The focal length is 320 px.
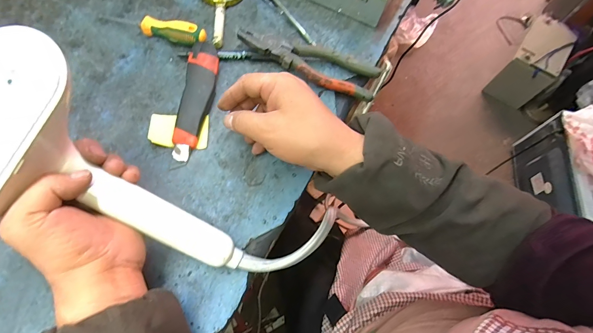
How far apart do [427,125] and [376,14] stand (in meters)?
1.058

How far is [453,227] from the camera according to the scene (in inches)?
12.67

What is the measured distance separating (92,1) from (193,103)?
25.3 cm

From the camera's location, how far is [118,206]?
264mm

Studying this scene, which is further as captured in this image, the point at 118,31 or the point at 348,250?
the point at 348,250

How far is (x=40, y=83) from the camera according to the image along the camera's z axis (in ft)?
0.659

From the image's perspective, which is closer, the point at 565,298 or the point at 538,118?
the point at 565,298

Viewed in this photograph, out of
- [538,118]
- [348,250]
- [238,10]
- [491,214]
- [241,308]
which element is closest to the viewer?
[491,214]

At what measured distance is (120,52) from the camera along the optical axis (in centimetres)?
41.4

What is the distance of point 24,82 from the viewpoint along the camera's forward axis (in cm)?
19.9

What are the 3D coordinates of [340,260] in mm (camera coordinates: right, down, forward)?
(82, 183, 618)

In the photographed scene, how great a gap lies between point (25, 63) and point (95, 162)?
88 mm

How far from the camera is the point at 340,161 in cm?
30.2

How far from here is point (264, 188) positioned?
0.363 meters

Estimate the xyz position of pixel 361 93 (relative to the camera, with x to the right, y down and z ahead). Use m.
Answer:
(0.082, -0.093, 0.421)

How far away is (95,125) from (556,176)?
52.94 inches

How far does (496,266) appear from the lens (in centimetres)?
32.1

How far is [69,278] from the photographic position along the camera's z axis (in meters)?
0.216

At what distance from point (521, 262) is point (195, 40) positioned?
1.426 feet

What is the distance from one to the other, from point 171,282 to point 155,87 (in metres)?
0.244

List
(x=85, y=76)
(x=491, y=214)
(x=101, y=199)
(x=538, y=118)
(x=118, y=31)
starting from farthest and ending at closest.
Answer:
(x=538, y=118)
(x=118, y=31)
(x=85, y=76)
(x=491, y=214)
(x=101, y=199)

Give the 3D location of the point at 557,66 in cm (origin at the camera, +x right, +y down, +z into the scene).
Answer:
(105.4, -40.7, 141.5)

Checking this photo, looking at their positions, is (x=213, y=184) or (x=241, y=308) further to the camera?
(x=241, y=308)
